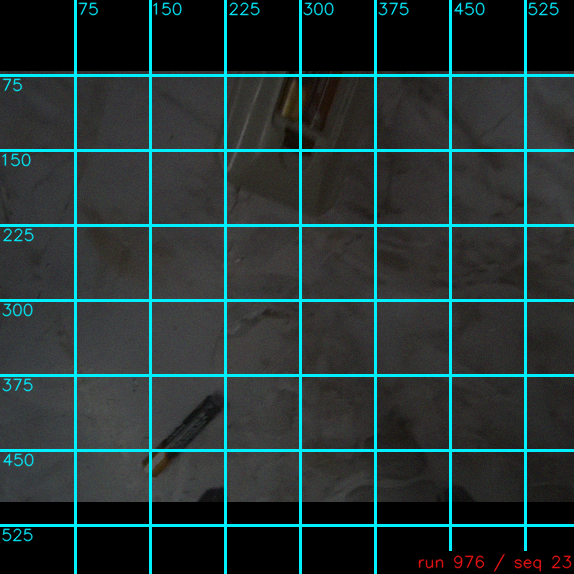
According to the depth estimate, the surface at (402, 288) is 23 centimeters from the camera.
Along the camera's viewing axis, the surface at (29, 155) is 25 centimeters out.
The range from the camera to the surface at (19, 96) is 26 centimeters.
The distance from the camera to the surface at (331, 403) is 22 centimeters.
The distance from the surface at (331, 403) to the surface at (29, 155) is 22 centimeters.
